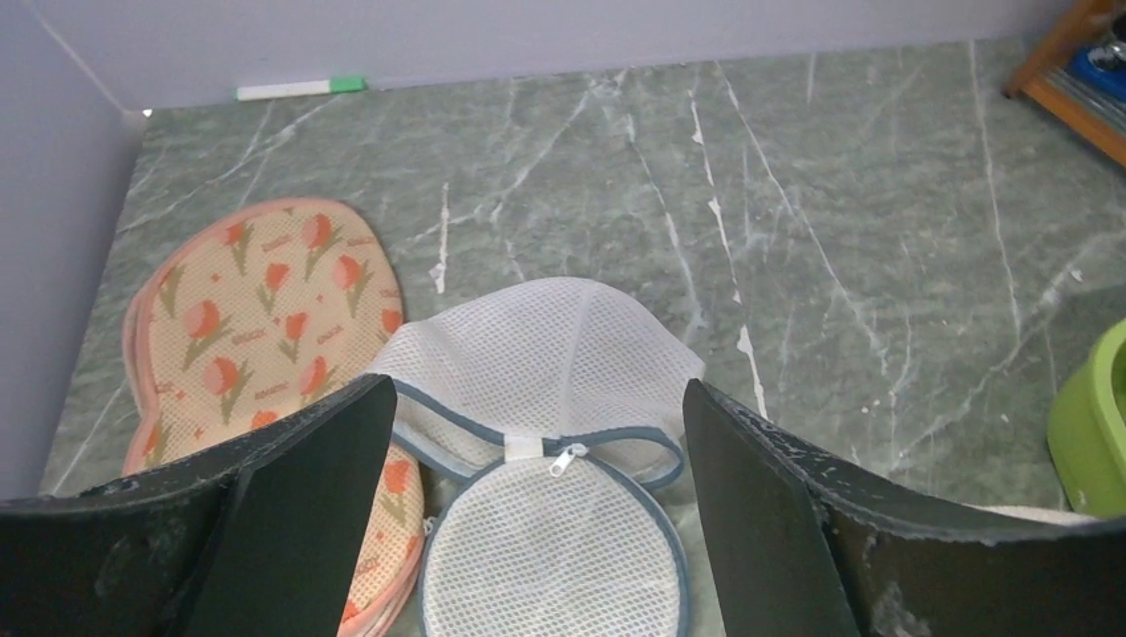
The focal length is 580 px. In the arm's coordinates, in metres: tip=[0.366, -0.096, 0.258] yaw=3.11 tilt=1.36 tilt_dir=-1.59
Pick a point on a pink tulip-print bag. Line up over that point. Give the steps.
Pink tulip-print bag: pixel (252, 319)
Going straight down, the gripper lands at: (562, 517)
Gap right in the image ≈ -0.228 m
Gap up in the image ≈ 0.135 m
Image right, in the arm's axes = (cos(yaw), sin(yaw)) = (cos(3.11), sin(3.11)) = (-1.000, 0.032)
Image up, in the arm's axes = (-sin(yaw), cos(yaw)) = (-0.032, -1.000)
Move = gap right * image right + gap up * image up = -0.228 * (-1.000, 0.032) + 0.135 * (-0.032, -1.000) = (0.224, -0.142) m
New position = tip + move = (0.366, -0.096) + (0.224, -0.142) = (0.590, -0.238) m
Distance to move = sqrt(0.224^2 + (-0.142)^2) = 0.265 m
Lined up to begin with (within 0.02 m)? 0.265 >= 0.02, so no
